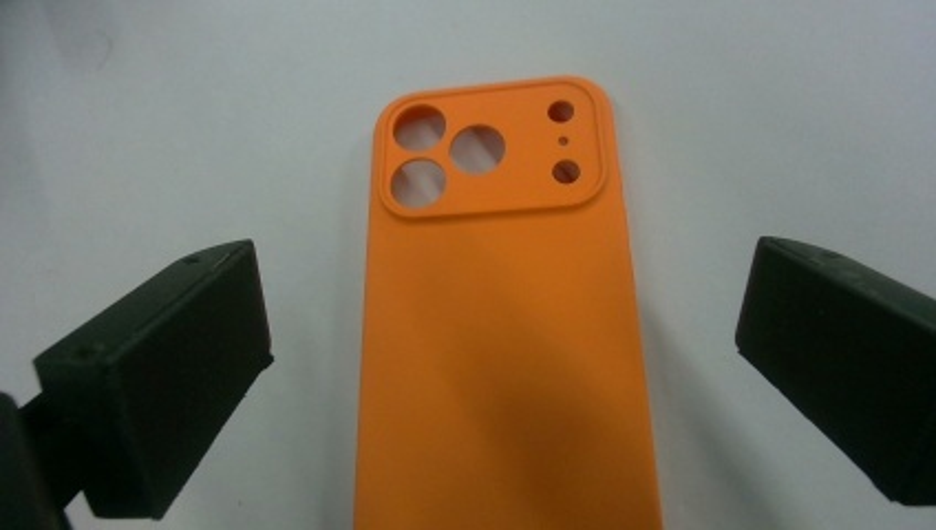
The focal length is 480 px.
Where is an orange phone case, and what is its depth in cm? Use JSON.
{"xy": [502, 365], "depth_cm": 12.4}
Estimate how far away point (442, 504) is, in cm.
11.6
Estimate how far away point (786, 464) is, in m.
0.117
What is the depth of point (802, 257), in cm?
7.6
